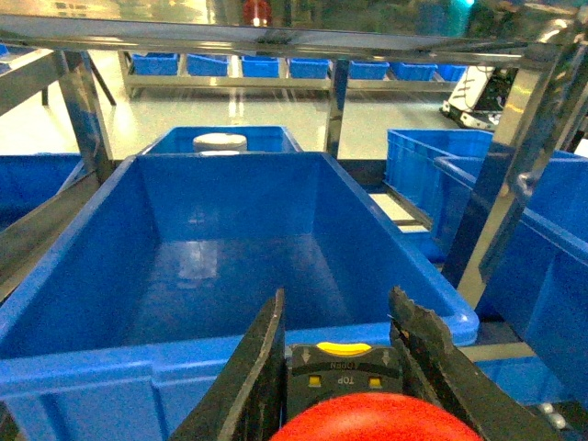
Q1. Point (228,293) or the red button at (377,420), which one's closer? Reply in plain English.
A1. I'd say the red button at (377,420).

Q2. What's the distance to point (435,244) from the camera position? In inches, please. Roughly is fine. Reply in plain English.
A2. Approximately 31in.

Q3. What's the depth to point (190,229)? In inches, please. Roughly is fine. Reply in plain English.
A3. Estimated at 28in.

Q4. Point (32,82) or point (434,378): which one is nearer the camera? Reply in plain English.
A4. Point (434,378) is closest.

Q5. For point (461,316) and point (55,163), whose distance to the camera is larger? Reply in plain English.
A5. Point (55,163) is farther.

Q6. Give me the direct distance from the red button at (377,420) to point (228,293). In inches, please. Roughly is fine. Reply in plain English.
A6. Around 22in, point to point.

